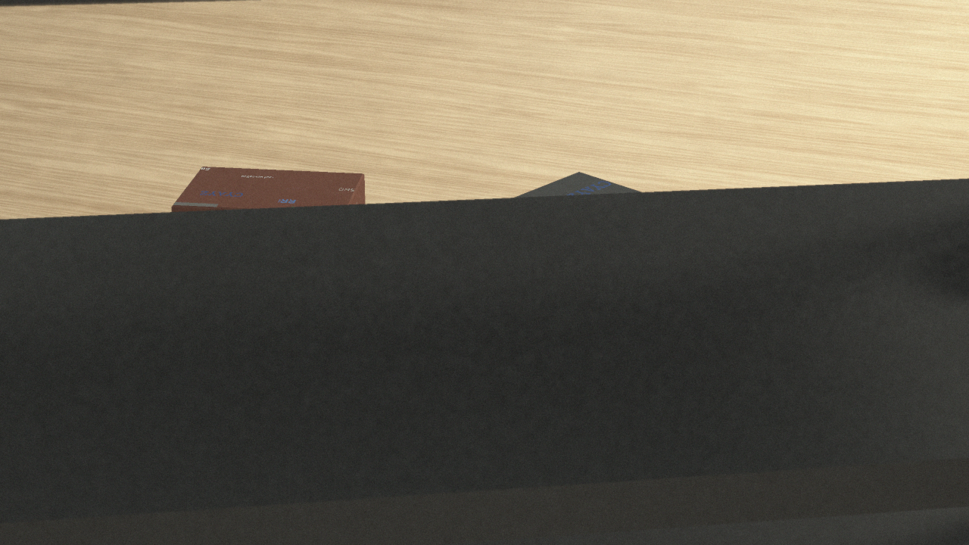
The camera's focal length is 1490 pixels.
[request] Is the camera more than 80 cm away from the spot at pixel (746, 353)?
[reply] no
[request] Compute the norm of the vector from the spot at pixel (733, 394) to the spot at pixel (235, 300).
[reply] 14.8 cm
[request] The spot at pixel (593, 157) vs the spot at pixel (222, 257): how much deeper into the scene is the first?
[reply] 50.7 cm
[request] What's the z-distance of the spot at pixel (235, 300) from the camera?
[reply] 43.8 cm
[request] If you measured straight from the spot at pixel (746, 353) to the spot at pixel (836, 178) with a ruler, what would you get?
[reply] 55.7 cm
[request] Which is closer to the camera if you compare the spot at pixel (836, 178) and the spot at pixel (733, 394)?
[reply] the spot at pixel (733, 394)
[request] What's the range from the camera to the spot at pixel (719, 185)?
[reply] 92.7 cm
